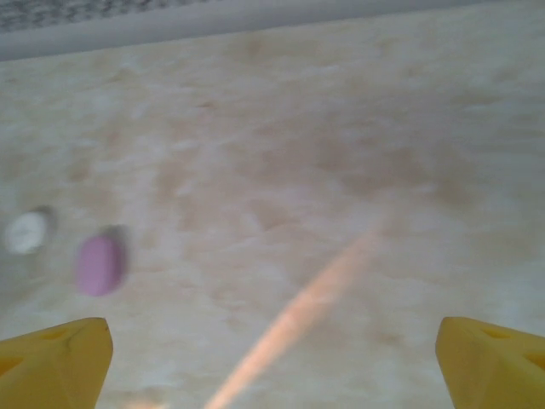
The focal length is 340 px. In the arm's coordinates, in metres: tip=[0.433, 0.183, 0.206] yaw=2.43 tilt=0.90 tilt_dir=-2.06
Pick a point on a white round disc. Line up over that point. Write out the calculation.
White round disc: pixel (25, 233)
Spot straight below the gripper: (339, 347)
Gap right in the image ≈ -0.330 m
Gap up in the image ≈ 0.119 m
Image right, in the arm's axes = (cos(yaw), sin(yaw)) = (cos(2.43), sin(2.43)) = (-0.757, 0.653)
Image up, in the arm's axes = (-sin(yaw), cos(yaw)) = (-0.653, -0.757)
Move = gap right * image right + gap up * image up = -0.330 * (-0.757, 0.653) + 0.119 * (-0.653, -0.757) = (0.172, -0.306) m
Goal = tip + move = (0.433, 0.183) + (0.172, -0.306) = (0.605, -0.123) m
Length of the move = sqrt(0.172^2 + (-0.306)^2) = 0.351 m
Lined up already (within 0.02 m)? 0.351 >= 0.02, so no
